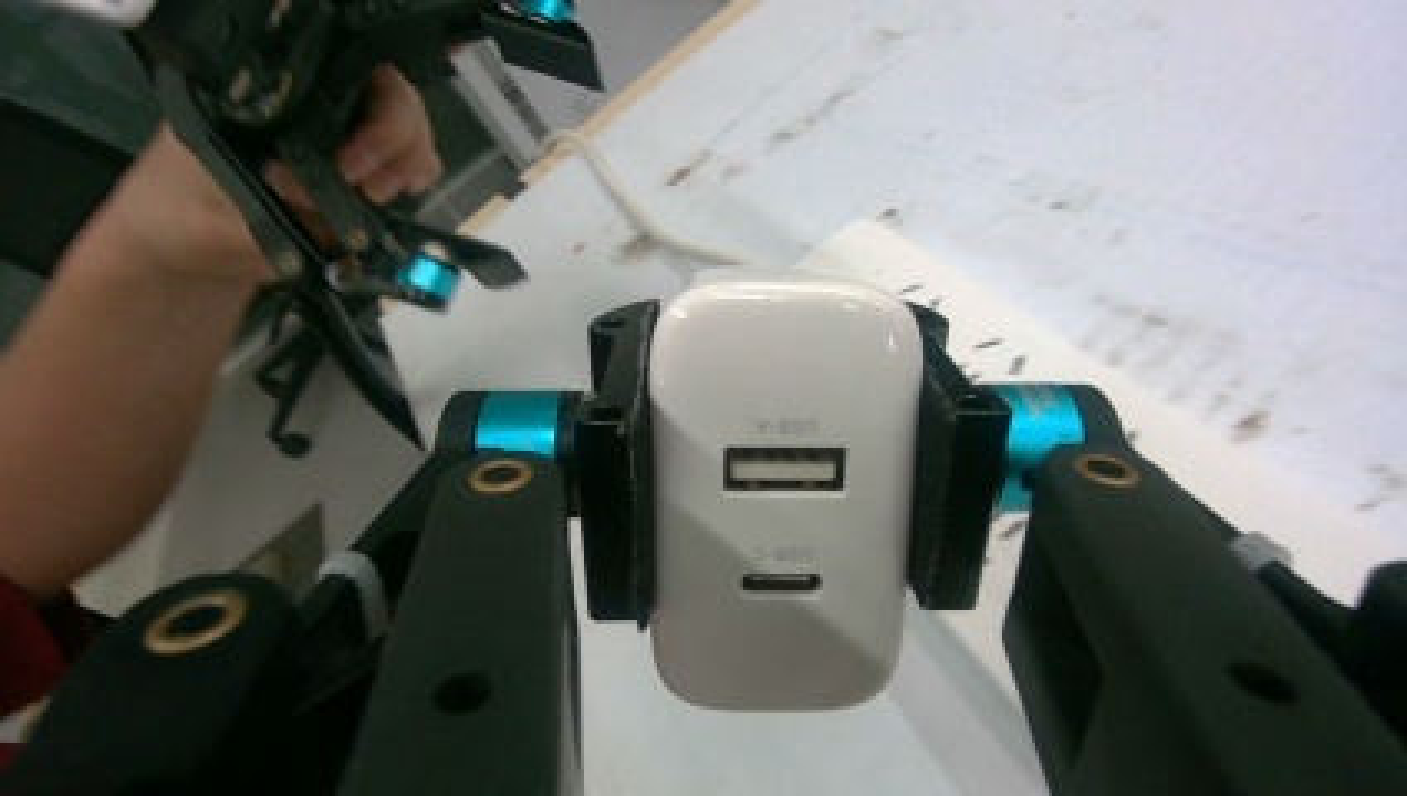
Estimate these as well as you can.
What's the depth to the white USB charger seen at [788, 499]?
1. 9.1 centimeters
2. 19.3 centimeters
1
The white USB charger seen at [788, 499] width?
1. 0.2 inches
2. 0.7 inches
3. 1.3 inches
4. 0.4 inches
3
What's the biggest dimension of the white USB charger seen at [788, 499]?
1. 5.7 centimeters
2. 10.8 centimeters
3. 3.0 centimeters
1
